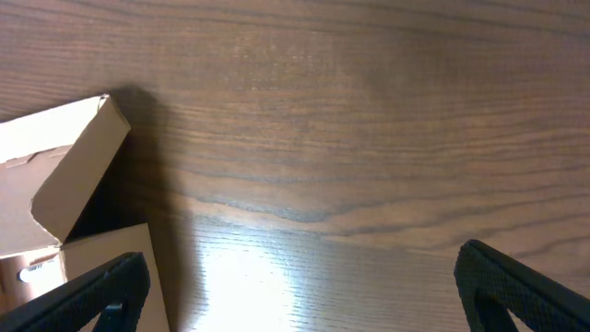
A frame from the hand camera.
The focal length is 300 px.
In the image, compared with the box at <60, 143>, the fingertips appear lower.
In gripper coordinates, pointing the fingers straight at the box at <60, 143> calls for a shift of 24.5 centimeters to the left and 3.8 centimeters down.
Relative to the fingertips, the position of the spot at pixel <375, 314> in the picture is lower.
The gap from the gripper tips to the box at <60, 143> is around 33.1 centimeters.
